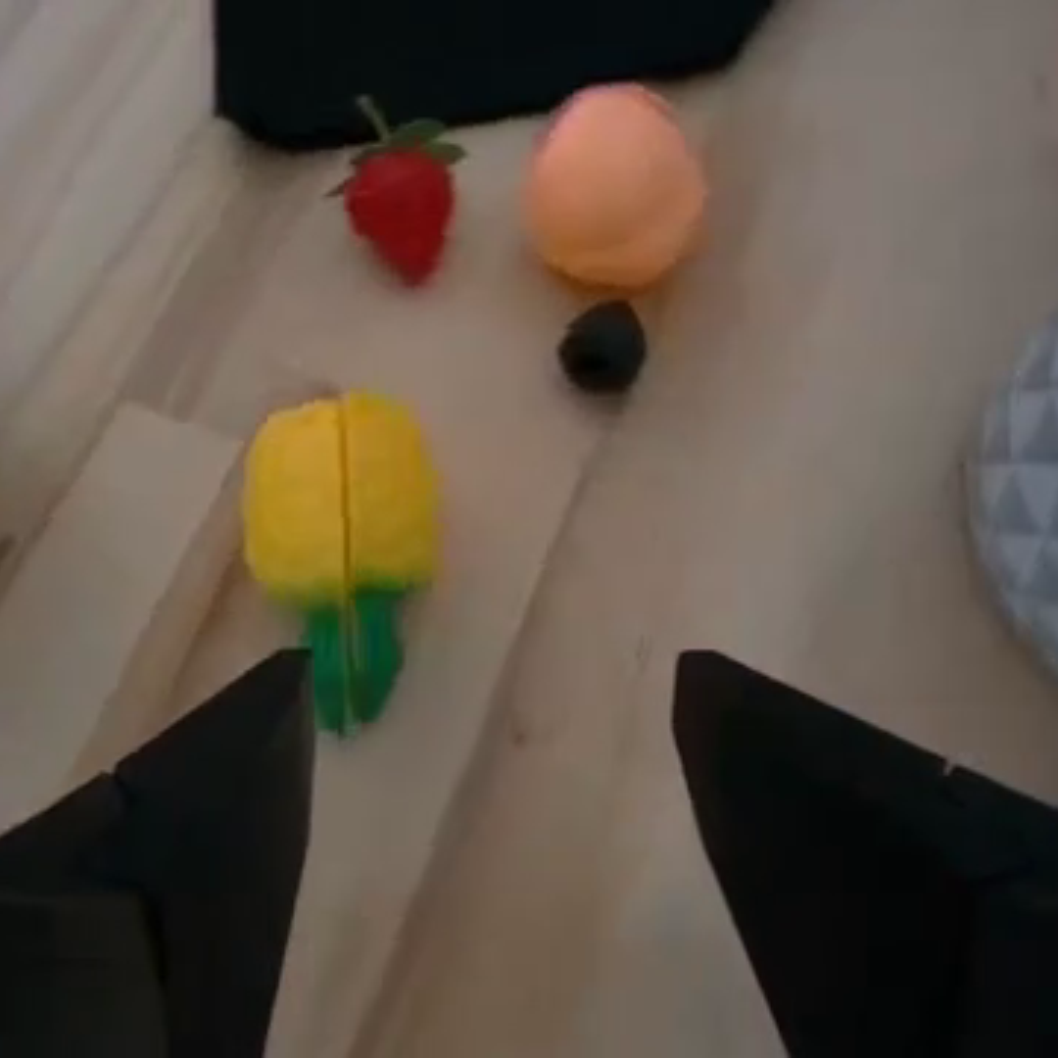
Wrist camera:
In the camera's view, should the gripper head right or left to get from the strawberry at (x=401, y=207) to the peach?

right

Reading the image from left to right, which do you come to first, the peach or the strawberry at (x=401, y=207)?

the strawberry

